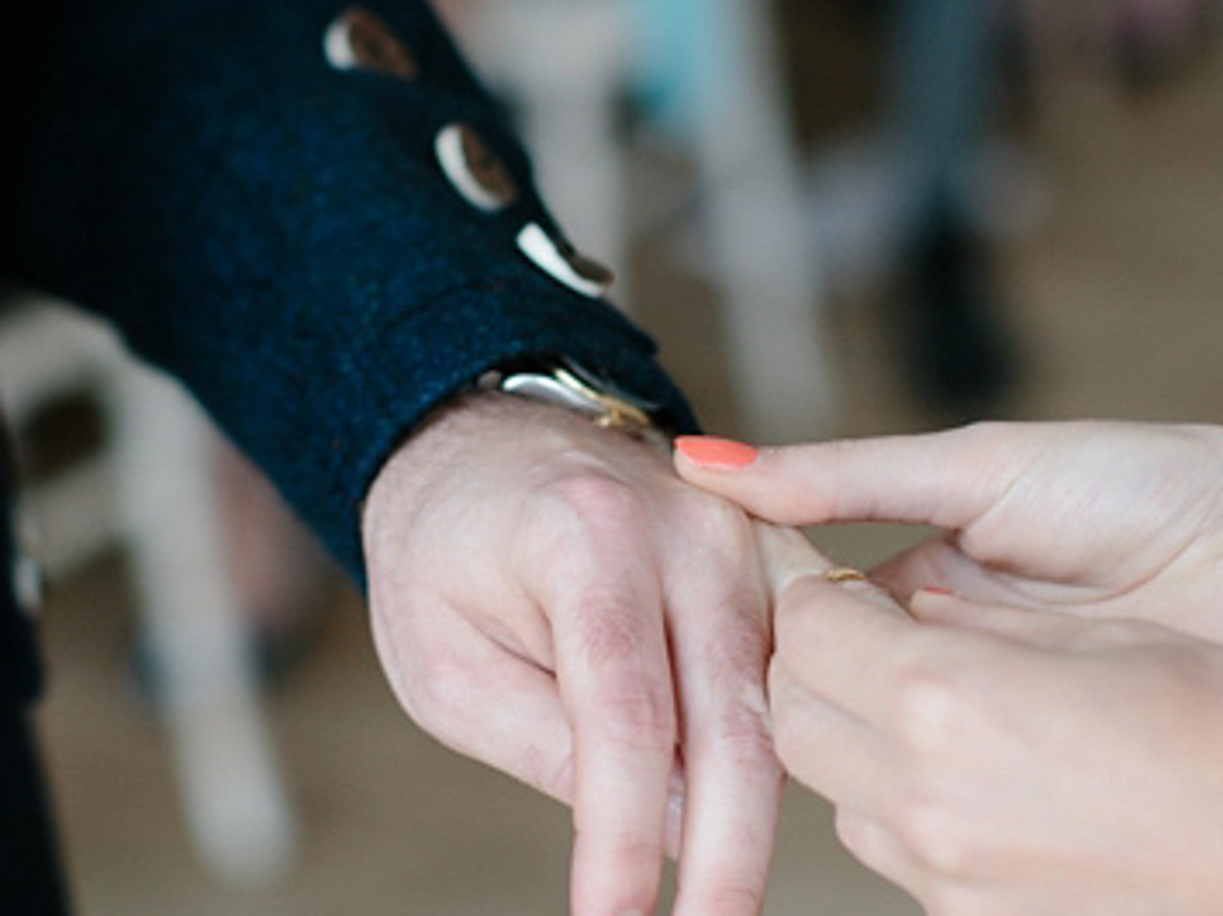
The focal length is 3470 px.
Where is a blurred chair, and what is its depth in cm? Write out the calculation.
Position in the image: (153, 554)
Edges: (43, 298), (278, 872)
Size in the image = sqrt((278 - 43)^2 + (872 - 298)^2) = 620 px
Real size: about 40.2 cm
Distance from the camera = focal length * real size / size in the image = 3470 * 40.2 / 620 = 225.0 cm
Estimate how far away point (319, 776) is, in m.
2.399
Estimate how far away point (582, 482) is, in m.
0.909
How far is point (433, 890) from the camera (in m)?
2.242
